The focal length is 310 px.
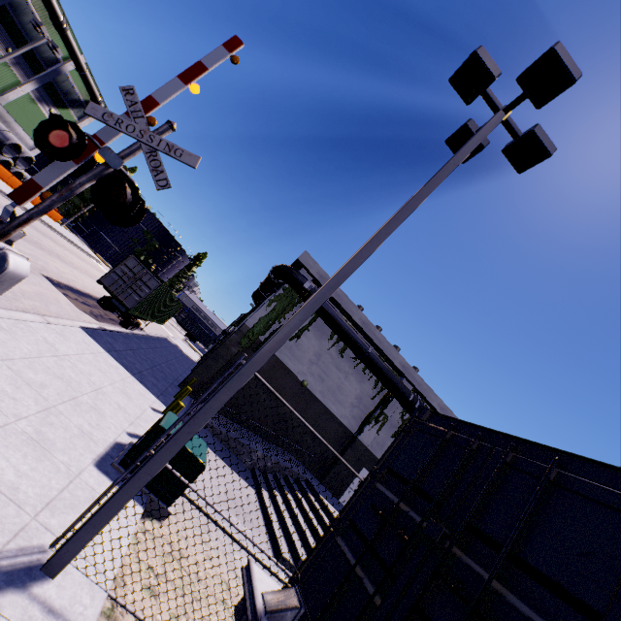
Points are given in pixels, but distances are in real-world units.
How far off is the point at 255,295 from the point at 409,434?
24863 mm

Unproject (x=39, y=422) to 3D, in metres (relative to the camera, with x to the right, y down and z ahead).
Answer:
(-4.53, 1.87, 5.19)

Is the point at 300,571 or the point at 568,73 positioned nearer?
the point at 300,571

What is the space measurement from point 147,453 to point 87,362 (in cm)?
685

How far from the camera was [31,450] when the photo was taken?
4.54 meters

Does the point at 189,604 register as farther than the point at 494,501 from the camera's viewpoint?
Yes

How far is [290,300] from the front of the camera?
18969 millimetres

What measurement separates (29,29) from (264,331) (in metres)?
38.1

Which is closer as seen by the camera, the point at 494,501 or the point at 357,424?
the point at 494,501

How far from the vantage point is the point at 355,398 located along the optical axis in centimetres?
2025

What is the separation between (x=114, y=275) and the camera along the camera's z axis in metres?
16.5

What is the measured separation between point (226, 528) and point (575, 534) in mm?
7953

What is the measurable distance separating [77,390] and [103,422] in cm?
103

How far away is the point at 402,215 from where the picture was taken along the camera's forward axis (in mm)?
5082

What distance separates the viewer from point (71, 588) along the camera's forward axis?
11.1 ft

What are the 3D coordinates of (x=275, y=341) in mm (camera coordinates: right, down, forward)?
(-485, 419, 4254)

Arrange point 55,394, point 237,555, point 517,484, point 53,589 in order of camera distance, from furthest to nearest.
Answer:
point 237,555
point 55,394
point 53,589
point 517,484

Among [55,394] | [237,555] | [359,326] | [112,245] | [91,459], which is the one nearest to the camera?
[91,459]

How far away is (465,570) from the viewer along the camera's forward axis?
231 cm

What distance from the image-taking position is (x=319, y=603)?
9.81ft

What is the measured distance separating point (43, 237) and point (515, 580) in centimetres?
3076

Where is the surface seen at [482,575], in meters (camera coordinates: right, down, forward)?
(1.23, 1.89, 2.21)

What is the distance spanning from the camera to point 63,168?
17.3 ft
